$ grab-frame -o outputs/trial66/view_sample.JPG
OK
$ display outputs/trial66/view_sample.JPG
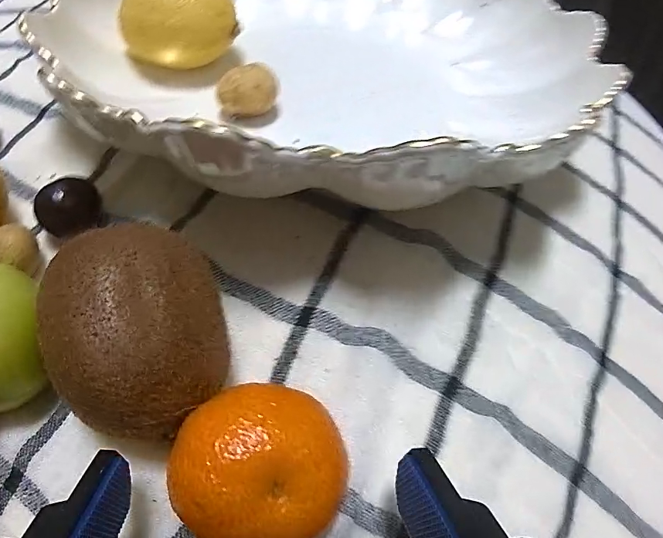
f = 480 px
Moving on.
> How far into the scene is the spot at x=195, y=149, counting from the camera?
13.0 cm.
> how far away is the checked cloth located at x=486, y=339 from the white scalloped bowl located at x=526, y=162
6.7 cm.
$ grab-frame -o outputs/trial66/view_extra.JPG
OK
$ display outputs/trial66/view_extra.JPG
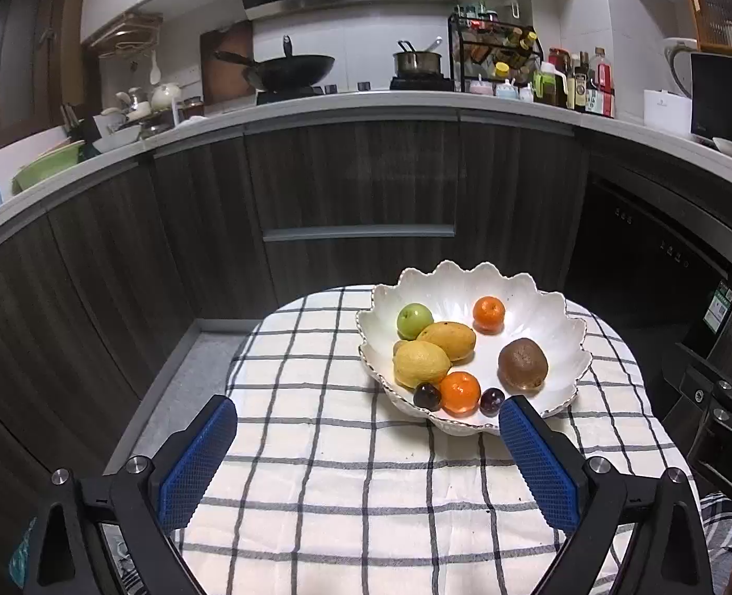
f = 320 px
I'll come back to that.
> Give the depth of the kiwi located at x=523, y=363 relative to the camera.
32.2 cm.
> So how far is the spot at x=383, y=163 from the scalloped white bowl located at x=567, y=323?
64.9 cm.
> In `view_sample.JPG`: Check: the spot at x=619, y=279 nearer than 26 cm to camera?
Yes.
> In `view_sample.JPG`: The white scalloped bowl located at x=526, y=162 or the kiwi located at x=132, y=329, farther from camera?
The white scalloped bowl.
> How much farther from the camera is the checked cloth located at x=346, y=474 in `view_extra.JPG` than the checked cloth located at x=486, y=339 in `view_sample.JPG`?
10.7 cm.
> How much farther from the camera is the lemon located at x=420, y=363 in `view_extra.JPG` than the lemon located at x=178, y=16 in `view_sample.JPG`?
13.8 cm.
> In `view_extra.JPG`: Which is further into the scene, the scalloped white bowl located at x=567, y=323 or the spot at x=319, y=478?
The scalloped white bowl located at x=567, y=323.
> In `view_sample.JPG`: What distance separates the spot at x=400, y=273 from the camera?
18.4 cm.
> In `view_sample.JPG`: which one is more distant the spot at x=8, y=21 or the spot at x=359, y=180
The spot at x=8, y=21.
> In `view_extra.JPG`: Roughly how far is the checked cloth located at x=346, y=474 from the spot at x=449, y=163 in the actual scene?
79.4 cm.
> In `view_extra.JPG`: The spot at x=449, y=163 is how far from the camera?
80.5 cm.
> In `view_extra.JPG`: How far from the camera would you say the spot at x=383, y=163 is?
82.3 cm.
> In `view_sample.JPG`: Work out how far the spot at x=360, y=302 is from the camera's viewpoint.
17.4 cm.
